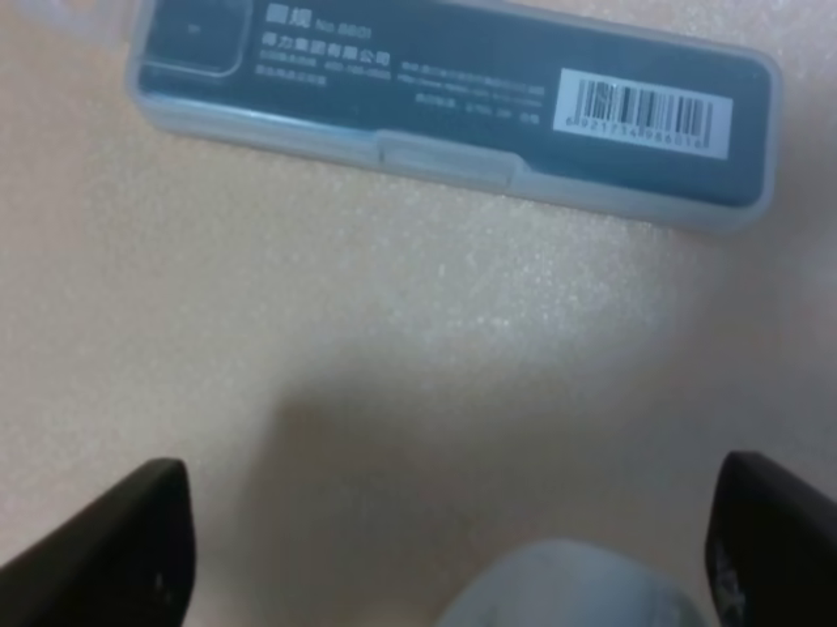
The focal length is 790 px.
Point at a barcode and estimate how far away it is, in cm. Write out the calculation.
Pixel: (606, 107)
Edges: (558, 99), (729, 129)
Size in the image = √((729 − 558)² + (129 − 99)²) = 174 px
Real size ≈ 3.0 cm
Distance = focal length × real size / size in the image = 790 × 3.0 / 174 = 13.6 cm
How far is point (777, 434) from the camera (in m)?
0.140
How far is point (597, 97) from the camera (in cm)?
14.1
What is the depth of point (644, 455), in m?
0.138
